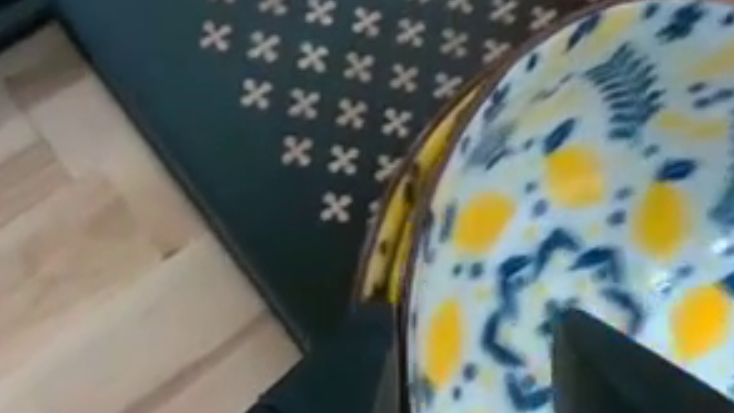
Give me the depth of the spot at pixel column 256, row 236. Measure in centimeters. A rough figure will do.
19 cm.
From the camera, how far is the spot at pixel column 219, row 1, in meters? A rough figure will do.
0.19 m.
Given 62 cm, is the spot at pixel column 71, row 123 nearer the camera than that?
Yep.
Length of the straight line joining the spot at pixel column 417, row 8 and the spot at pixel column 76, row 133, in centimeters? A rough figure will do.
17 cm.
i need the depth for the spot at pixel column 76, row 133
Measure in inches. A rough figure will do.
12 in.
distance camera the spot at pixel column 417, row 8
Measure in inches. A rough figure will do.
8 in.
